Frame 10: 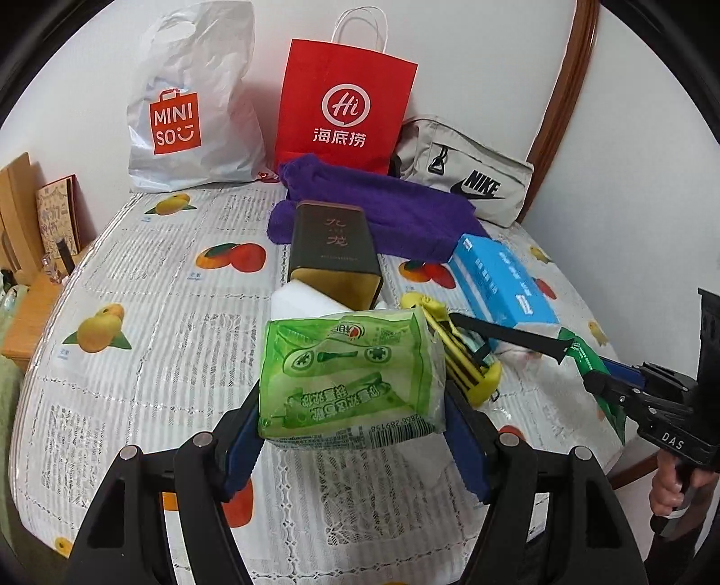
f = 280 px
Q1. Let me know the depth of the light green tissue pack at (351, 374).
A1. Approximately 3.7 in.

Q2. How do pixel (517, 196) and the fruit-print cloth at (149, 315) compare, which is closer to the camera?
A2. The fruit-print cloth at (149, 315).

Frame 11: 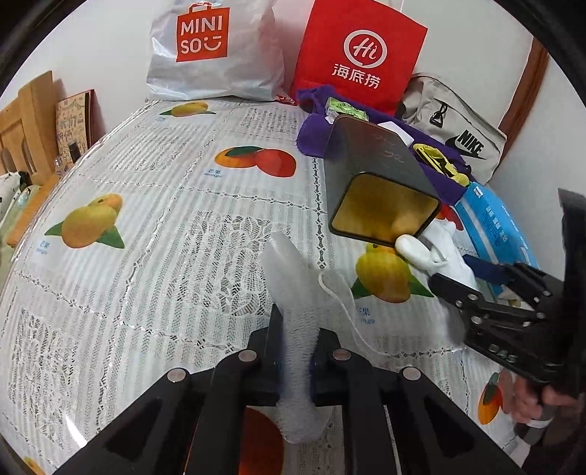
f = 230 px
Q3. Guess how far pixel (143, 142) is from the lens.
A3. Approximately 8.4 in.

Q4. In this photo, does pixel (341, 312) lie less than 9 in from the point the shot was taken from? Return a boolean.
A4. True

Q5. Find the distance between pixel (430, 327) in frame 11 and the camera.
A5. Approximately 5.6 in.

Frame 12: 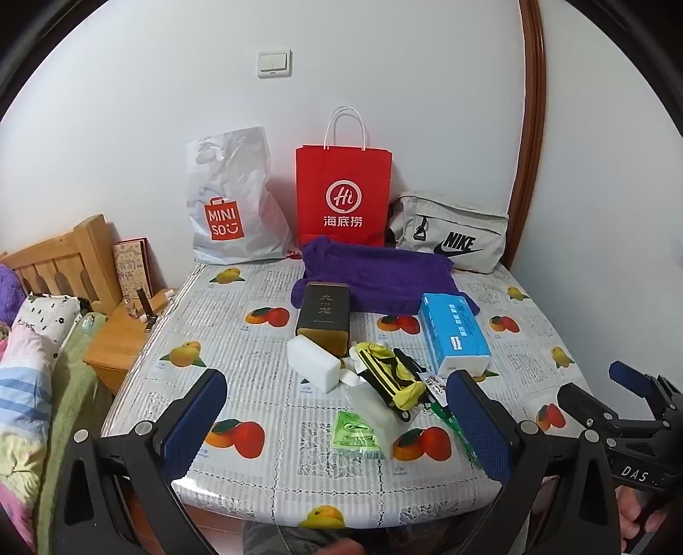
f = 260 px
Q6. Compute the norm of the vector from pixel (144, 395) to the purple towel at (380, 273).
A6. Approximately 21.6 in.

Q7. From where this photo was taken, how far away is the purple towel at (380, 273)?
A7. Approximately 24.2 in.

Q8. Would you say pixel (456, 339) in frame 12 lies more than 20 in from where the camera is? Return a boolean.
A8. False

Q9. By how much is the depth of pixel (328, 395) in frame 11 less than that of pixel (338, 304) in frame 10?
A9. 5.7 in.

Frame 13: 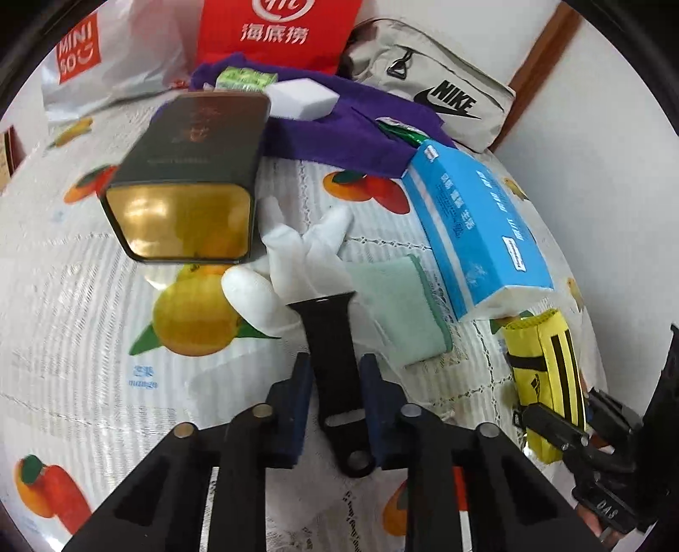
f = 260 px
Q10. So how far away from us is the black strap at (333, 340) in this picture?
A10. Approximately 4.5 in.

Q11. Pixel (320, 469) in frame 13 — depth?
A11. Approximately 4.2 in.

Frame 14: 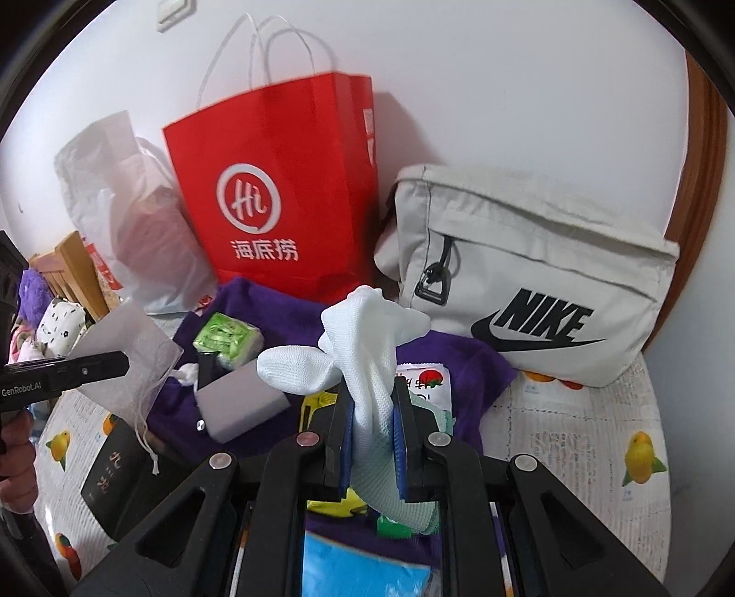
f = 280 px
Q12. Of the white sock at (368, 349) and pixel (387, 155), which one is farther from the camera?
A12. Pixel (387, 155).

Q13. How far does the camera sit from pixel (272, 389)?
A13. Approximately 9.1 in.

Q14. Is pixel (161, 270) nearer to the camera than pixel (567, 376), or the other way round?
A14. Pixel (567, 376).

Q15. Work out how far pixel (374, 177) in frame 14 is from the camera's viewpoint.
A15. Approximately 12.3 in.

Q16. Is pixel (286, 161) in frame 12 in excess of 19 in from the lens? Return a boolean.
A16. True

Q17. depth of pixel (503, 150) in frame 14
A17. Approximately 11.1 in.

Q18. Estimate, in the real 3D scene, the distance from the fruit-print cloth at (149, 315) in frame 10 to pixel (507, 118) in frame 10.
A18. Approximately 34.7 in.

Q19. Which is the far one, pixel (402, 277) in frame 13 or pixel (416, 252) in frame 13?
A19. Pixel (416, 252) in frame 13.

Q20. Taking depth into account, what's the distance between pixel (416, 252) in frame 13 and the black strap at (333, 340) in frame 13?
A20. Approximately 4.7 in.

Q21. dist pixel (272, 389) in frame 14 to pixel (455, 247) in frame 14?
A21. Approximately 8.1 in.

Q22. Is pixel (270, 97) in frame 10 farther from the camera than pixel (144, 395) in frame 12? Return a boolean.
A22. True

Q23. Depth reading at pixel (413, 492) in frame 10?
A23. Approximately 6.7 in.

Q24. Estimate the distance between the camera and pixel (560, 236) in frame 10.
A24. Approximately 24.4 in.

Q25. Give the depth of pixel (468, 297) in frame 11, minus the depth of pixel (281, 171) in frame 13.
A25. -2.9 in.

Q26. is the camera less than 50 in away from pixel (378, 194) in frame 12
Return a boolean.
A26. True

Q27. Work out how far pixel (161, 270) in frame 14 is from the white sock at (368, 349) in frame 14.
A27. Approximately 14.6 in.

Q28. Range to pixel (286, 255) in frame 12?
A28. Approximately 25.9 in.

